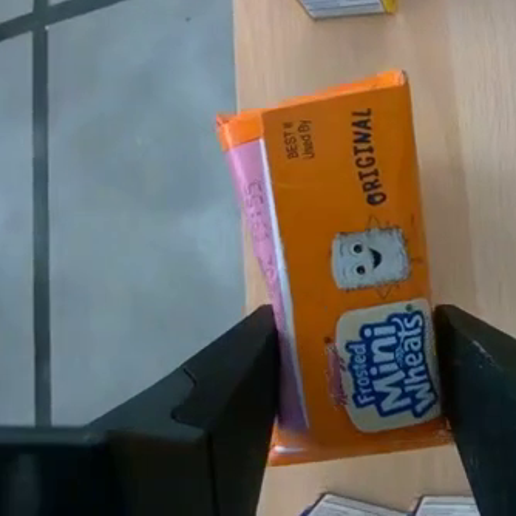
The orange cereal box at (320,152) lies roughly 4.2 centimeters from the fingertips.
